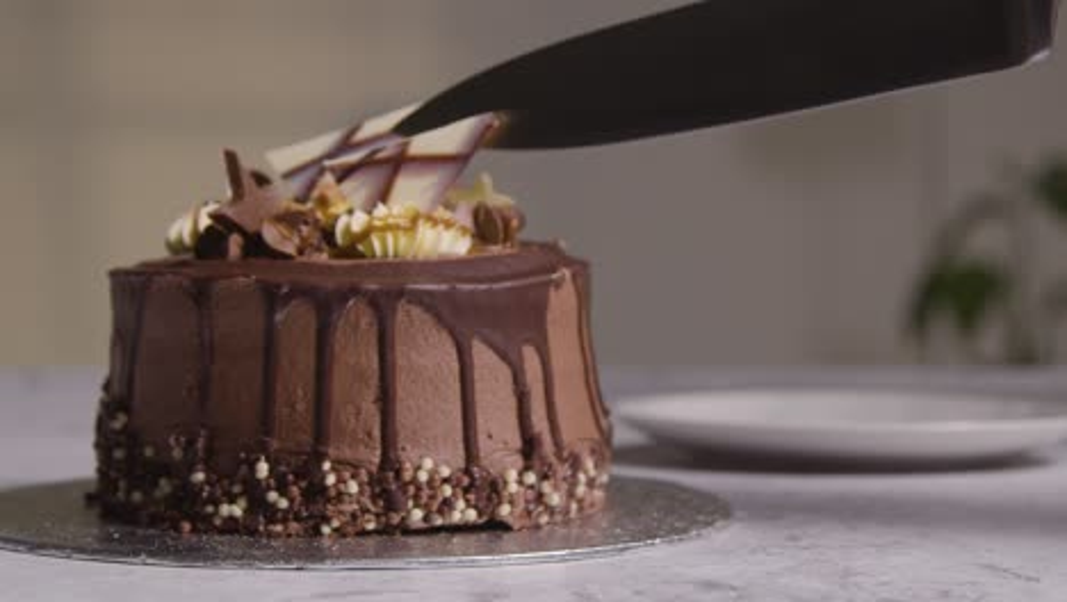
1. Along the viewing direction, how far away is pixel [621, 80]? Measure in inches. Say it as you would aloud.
Forty-five inches.
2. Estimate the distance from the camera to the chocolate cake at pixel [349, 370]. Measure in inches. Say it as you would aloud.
Forty-three inches.
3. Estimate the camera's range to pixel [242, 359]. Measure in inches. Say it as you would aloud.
Forty-four inches.
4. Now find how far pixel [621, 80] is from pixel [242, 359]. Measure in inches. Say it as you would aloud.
Seven inches.
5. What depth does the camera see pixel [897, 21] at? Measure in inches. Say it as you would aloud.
Forty-three inches.
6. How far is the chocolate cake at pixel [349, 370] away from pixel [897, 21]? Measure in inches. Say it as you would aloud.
Nine inches.
